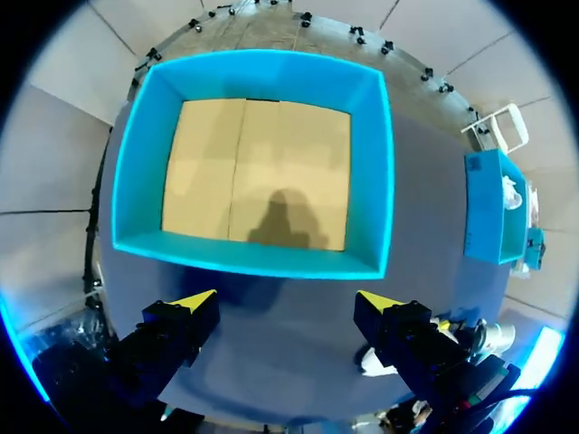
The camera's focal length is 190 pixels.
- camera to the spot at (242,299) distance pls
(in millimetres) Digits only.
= 341
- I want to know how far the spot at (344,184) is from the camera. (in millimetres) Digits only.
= 341
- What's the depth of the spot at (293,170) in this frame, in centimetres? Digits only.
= 33.3
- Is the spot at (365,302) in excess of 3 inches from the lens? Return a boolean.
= true
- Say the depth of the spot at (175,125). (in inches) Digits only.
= 12.2
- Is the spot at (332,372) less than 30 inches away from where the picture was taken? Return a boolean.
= true
